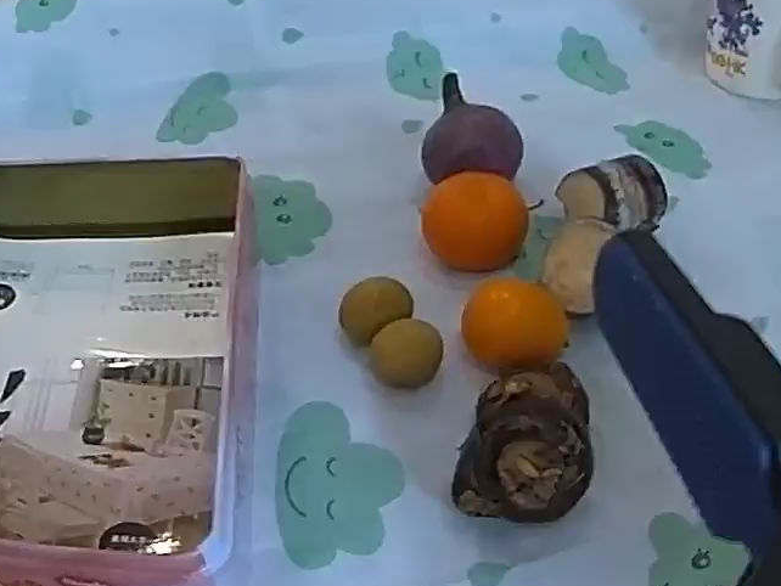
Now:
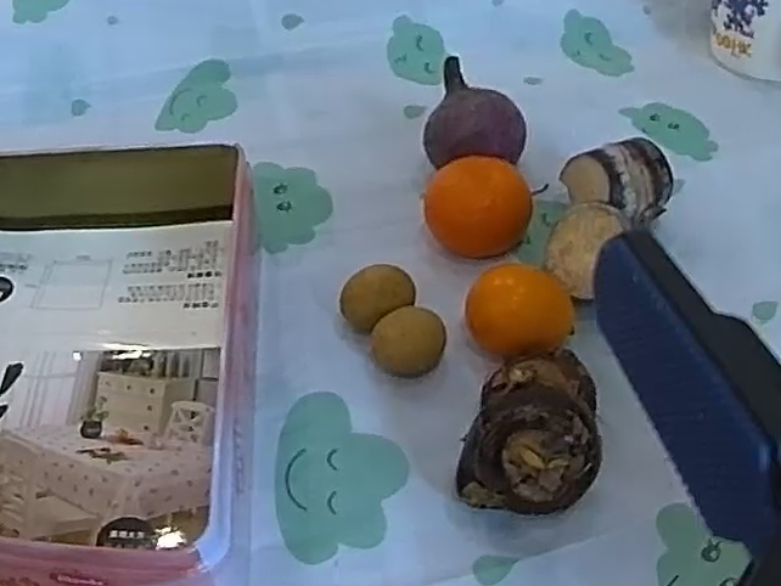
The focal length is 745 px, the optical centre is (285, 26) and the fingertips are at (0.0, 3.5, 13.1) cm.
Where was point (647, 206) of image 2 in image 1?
[641, 222]
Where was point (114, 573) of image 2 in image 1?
[117, 576]
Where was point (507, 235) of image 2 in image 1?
[503, 250]
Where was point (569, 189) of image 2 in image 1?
[565, 204]
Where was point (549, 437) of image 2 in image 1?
[544, 447]
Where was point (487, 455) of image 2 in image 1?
[482, 464]
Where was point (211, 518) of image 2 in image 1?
[214, 523]
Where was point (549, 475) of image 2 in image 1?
[543, 484]
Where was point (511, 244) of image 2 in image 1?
[507, 259]
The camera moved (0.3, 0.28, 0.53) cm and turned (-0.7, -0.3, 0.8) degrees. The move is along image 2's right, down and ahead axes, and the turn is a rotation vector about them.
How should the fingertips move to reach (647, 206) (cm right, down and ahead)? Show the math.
Same point in image 1: (641, 222)
Lens distortion: too large to triangulate
Depth by eye ≈ 29.6 cm
Right of the camera ≈ 16.1 cm
Down from the camera ≈ 8.0 cm
From the fingertips = (right, down, depth) − fingertips = (16.1, 8.0, 29.6) − (0.0, 3.5, 13.1) = (16.1, 4.5, 16.5) cm
Is that point where the fingertips would close? no
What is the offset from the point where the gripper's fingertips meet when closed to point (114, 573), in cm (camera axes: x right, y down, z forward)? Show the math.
Same point in image 1: (117, 576)
Lens distortion: too large to triangulate
Depth by eye ≈ 14.8 cm
Right of the camera ≈ -4.3 cm
Down from the camera ≈ 13.9 cm
From the fingertips = (right, down, depth) − fingertips = (-4.3, 13.9, 14.8) − (0.0, 3.5, 13.1) = (-4.3, 10.4, 1.7) cm
Is that point where the fingertips would close? no
